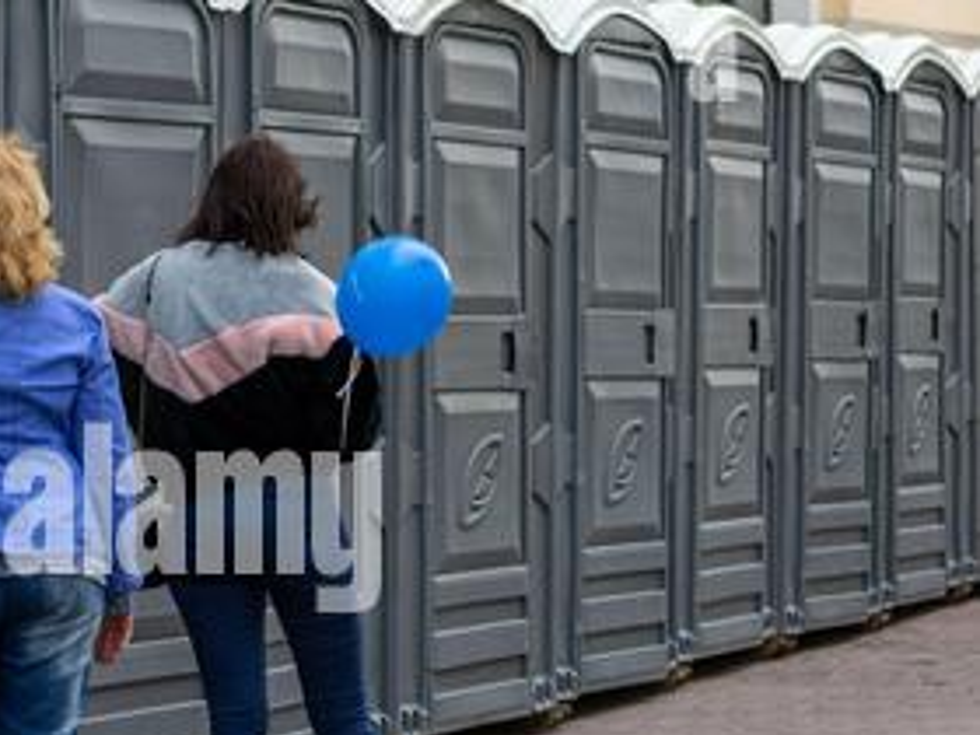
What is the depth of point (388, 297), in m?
12.922
